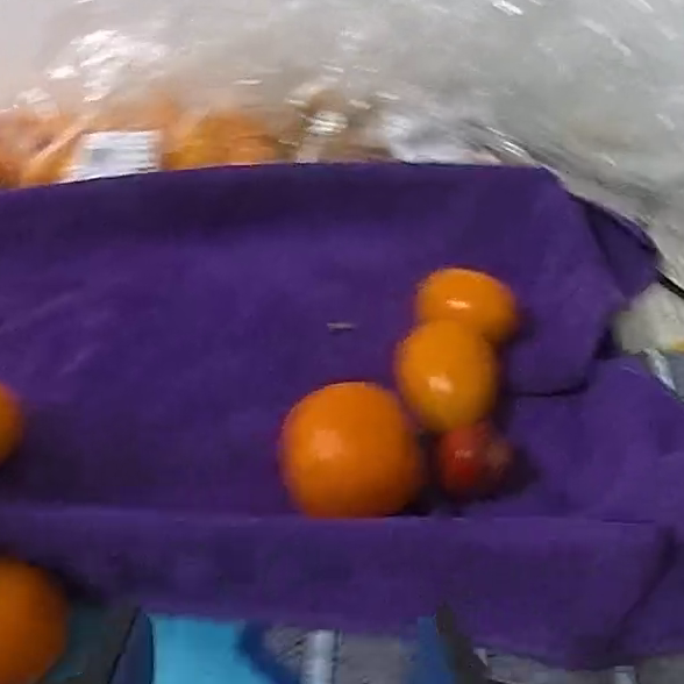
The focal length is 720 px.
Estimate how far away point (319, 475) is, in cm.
19.4
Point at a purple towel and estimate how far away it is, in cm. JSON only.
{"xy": [155, 323], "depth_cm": 29.5}
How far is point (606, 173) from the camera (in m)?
0.326
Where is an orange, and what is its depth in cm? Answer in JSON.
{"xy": [349, 439], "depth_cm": 19.3}
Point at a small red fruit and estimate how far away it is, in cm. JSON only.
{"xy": [472, 460], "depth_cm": 20.6}
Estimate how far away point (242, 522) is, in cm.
17.9
